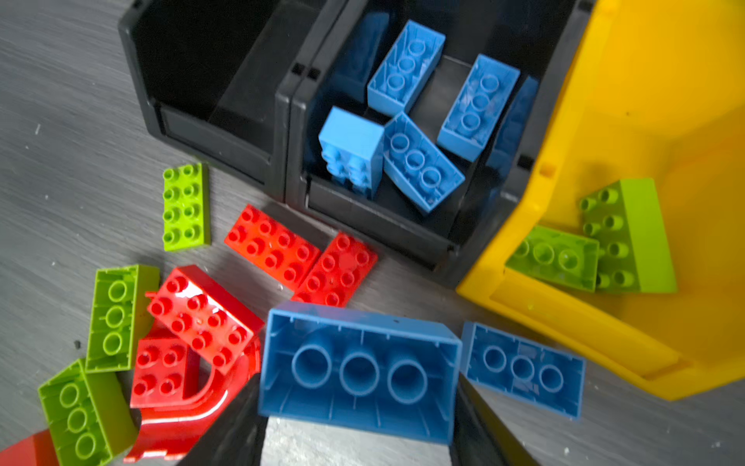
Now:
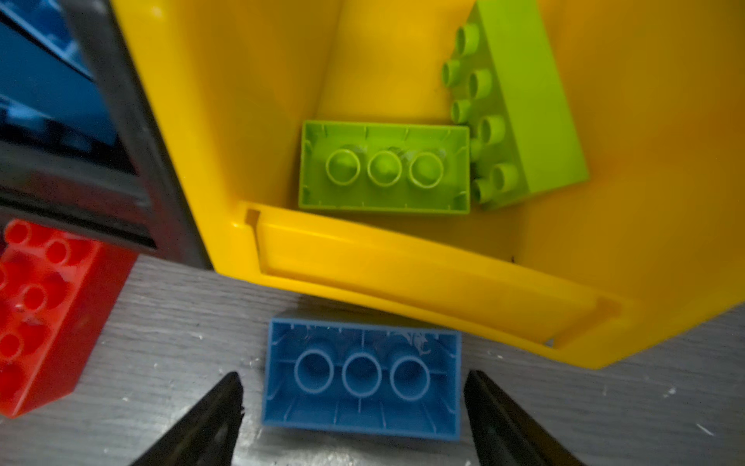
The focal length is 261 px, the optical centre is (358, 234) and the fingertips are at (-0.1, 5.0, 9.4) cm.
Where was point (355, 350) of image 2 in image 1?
[519, 353]
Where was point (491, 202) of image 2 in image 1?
[606, 289]
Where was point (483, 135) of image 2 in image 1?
[611, 250]
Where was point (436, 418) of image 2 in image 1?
[564, 406]
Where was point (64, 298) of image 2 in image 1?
[356, 282]
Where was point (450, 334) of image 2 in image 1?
[579, 359]
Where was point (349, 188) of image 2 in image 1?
[522, 259]
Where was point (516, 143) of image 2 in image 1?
[635, 262]
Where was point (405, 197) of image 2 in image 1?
[555, 272]
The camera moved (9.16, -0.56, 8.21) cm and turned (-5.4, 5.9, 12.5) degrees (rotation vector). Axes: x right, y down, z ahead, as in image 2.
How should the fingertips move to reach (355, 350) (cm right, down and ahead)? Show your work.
Match in image 1: (519, 353)
Lens distortion: small
With the camera's turn undone = (519, 353) rotated by (5.4, -5.9, -12.5) degrees = (497, 288)
Disparity in x = 497 − 355 = 142 px
Pixels from centre = 497 − 358 = 139 px
Depth = (focal length × move right − pixels from centre × move ahead) ÷ disparity = (261 × 9.16 − 139 × 8.21) ÷ 142 = (2390.76 − 1141.19) ÷ 142 = 1249.57 ÷ 142 = 8.8 cm
Right of the camera ≈ -0.1 cm
Down from the camera ≈ 3.7 cm
Offset = (right, down, depth) − fingertips = (-0.1, 3.7, 8.8) − (-0.1, 5.0, 9.4) = (0.0, -1.3, -0.6) cm
Between the fingers? maybe
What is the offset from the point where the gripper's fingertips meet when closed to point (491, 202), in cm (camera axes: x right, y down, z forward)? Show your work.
Match in image 1: (606, 289)
Lens distortion: small
With the camera's turn undone = (606, 289) rotated by (5.4, -5.9, -12.5) degrees = (561, 213)
Disparity in x = 561 − 491 = 70 px
Pixels from centre = 561 − 358 = 203 px
Depth = (focal length × move right − pixels from centre × move ahead) ÷ disparity = (261 × 9.16 − 203 × 8.21) ÷ 70 = (2390.76 − 1666.63) ÷ 70 = 724.13 ÷ 70 = 10.3 cm
Right of the camera = (x − centre x) × depth ÷ focal length = (491 − 358) × 10.3 ÷ 261 = 5.2 cm
Down from the camera = (y − centre y) × depth ÷ focal length = (202 − 234) × 10.3 ÷ 261 = -1.3 cm
Offset = (right, down, depth) − fingertips = (5.2, -1.3, 10.3) − (-0.1, 5.0, 9.4) = (5.3, -6.3, 0.9) cm
Between the fingers? no
